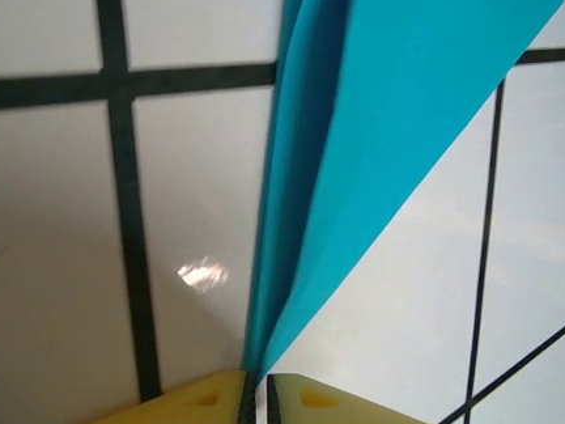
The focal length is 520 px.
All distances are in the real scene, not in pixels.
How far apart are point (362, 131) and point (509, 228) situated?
74 mm

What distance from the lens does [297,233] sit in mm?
94

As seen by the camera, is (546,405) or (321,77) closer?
(321,77)

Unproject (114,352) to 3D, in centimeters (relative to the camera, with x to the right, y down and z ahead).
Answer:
(-2.5, 2.1, 7.5)

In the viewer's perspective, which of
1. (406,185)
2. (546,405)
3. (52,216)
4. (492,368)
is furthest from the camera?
(546,405)

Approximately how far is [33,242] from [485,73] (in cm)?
10.6

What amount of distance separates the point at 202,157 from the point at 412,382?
0.09 m

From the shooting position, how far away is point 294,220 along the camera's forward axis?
92mm

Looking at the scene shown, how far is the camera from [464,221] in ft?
0.44

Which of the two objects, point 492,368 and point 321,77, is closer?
point 321,77

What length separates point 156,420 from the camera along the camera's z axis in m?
0.07

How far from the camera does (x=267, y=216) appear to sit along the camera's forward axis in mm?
88

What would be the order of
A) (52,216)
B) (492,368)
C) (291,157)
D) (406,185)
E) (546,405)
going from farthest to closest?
(546,405)
(492,368)
(406,185)
(291,157)
(52,216)

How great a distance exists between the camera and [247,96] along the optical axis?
0.265 ft

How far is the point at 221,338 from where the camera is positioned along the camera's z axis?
0.290 feet

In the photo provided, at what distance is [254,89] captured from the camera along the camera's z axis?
82 millimetres

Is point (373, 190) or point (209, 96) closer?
point (209, 96)

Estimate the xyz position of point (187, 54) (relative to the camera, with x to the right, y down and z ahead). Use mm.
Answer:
(-14, -22, 73)

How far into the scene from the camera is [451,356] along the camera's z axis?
14.4 cm

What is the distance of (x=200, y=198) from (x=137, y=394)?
3.2cm

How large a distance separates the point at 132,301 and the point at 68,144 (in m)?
0.03

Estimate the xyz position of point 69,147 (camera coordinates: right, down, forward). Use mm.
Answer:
(-27, -8, 64)

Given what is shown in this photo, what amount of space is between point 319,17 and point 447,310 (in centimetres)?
8.6
